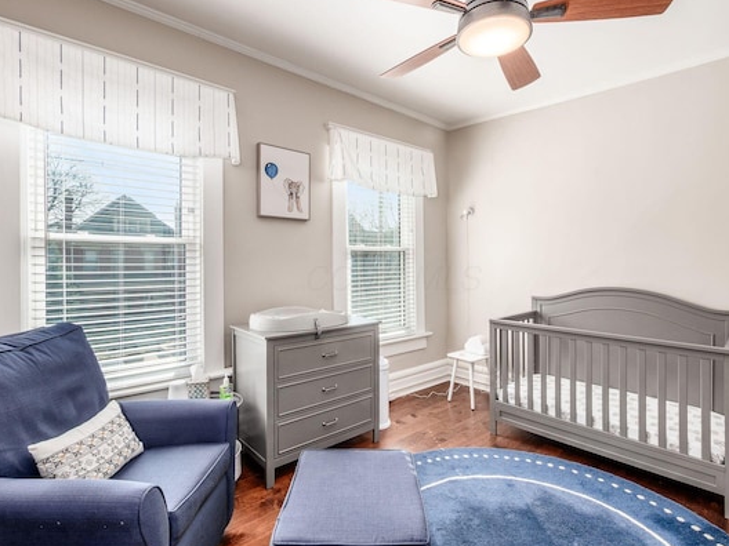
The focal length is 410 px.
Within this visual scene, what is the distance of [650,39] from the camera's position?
236 centimetres

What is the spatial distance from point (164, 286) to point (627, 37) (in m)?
3.13

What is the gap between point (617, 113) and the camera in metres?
2.92

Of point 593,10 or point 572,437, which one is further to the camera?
point 572,437

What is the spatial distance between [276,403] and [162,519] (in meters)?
1.07

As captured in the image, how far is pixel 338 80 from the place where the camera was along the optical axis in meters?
3.12

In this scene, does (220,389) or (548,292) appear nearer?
(220,389)

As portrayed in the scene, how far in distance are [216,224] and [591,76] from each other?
282cm

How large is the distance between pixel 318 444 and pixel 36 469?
1371 millimetres

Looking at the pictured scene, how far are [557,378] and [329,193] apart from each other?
2082 mm

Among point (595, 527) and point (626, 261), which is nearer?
point (595, 527)

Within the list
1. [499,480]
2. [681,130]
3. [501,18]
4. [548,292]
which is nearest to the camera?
[501,18]

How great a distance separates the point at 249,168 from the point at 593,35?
2271mm

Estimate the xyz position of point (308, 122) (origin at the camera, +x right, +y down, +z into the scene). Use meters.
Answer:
(-0.40, -1.10, 3.02)

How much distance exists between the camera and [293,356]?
2.32m

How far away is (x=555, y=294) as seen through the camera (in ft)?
10.8

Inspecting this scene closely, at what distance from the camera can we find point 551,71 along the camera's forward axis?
2.80 meters

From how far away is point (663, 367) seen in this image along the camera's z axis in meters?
2.05

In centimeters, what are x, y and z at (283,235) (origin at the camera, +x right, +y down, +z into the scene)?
(-56, -27, 290)

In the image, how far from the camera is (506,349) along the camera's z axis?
279cm

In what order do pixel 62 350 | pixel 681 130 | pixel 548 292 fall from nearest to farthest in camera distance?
1. pixel 62 350
2. pixel 681 130
3. pixel 548 292

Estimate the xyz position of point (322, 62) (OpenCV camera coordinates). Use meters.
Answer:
(-0.28, -1.45, 2.85)

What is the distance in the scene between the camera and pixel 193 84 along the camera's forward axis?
2.46m
